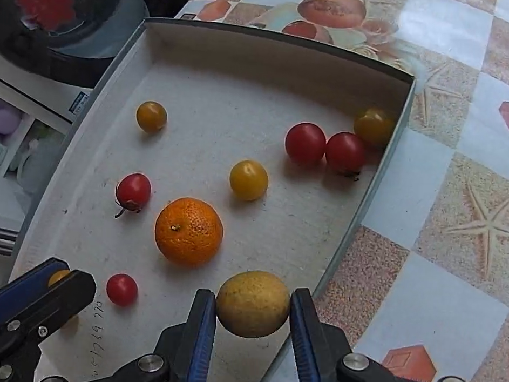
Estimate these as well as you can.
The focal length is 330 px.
Q: Turning the picture a quarter turn counterclockwise, is the small red tomato located at (122, 290) then above or below the red cherry tomato located at (305, 139)?
A: Below
Q: To make the tan round fruit located at (251, 300) as far from the camera as the small red tomato located at (122, 290), which way would the tan round fruit located at (251, 300) need to move, toward the camera or away from the camera?
A: Away from the camera
Q: Scanning the image like a line of English text, which would you come to first, the tan round fruit located at (251, 300) or the small red tomato located at (122, 290)?
A: The small red tomato
Q: Advising a photographer using on-camera flash on two matching objects: which risks being underexposed, the red cherry tomato located at (305, 139) or the tan round fruit located at (251, 300)?
A: The red cherry tomato
Q: If objects were handed over in order from the top of the image to the bottom, which of the red cherry tomato located at (305, 139) or the small red tomato located at (122, 290) would be handed over first?
A: The red cherry tomato
